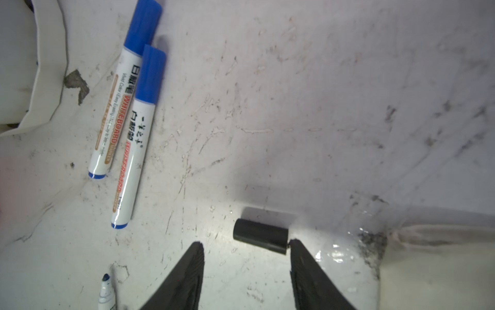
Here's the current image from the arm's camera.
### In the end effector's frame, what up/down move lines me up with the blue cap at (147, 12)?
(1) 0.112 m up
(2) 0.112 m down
(1) 0.112 m up

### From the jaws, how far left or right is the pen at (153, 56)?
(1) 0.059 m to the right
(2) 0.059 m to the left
(2) 0.059 m to the left

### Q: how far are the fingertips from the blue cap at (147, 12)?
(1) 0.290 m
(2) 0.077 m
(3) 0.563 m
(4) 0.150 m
(4) 0.150 m

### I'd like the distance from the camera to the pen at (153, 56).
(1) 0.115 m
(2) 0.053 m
(1) 0.115 m

